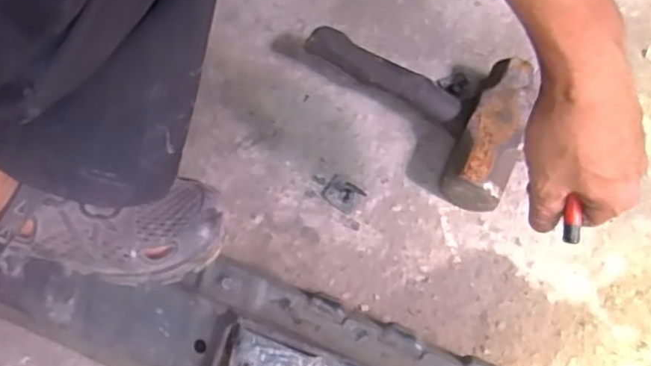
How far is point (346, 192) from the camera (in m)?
0.607
